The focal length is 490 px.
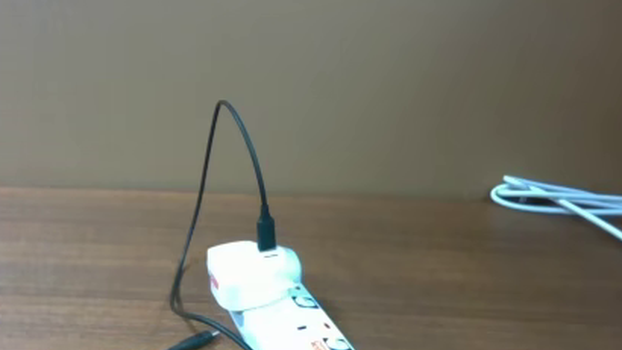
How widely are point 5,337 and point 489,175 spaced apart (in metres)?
0.57

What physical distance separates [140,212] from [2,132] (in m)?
0.20

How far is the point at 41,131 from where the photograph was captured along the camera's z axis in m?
0.59

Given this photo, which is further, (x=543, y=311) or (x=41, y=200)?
(x=41, y=200)

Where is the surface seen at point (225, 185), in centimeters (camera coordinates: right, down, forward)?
(-11.2, 1.4, 63.7)

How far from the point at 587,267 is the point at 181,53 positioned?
50.0cm

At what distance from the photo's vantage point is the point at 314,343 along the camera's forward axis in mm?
340

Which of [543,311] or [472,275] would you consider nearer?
[543,311]

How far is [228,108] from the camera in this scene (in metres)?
0.59

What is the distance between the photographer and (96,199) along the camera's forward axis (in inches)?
23.17

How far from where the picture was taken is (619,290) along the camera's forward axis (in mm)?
481

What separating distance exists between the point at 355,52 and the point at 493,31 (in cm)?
16.2

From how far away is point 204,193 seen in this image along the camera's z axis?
62.4cm

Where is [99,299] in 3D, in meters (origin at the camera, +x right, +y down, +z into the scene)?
(-0.182, 0.107, 0.407)

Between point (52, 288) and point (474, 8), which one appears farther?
point (474, 8)

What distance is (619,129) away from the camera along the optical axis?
2.134 ft

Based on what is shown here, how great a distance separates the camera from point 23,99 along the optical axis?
57.3 cm

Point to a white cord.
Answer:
(593, 212)
